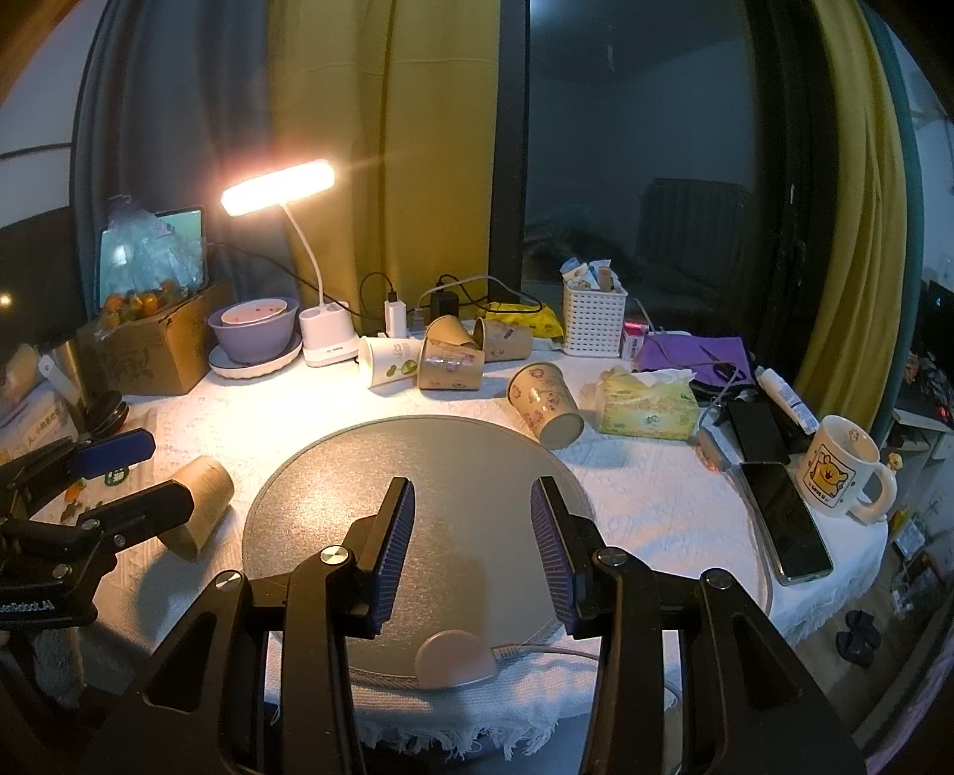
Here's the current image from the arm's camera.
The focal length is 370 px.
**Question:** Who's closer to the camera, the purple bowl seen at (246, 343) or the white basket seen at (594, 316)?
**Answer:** purple bowl

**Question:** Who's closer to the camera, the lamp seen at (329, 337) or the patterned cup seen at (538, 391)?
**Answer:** patterned cup

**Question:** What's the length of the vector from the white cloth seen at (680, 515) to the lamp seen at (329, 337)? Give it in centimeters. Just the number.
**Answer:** 57.5

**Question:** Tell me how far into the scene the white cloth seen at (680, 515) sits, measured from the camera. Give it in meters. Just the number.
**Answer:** 0.297

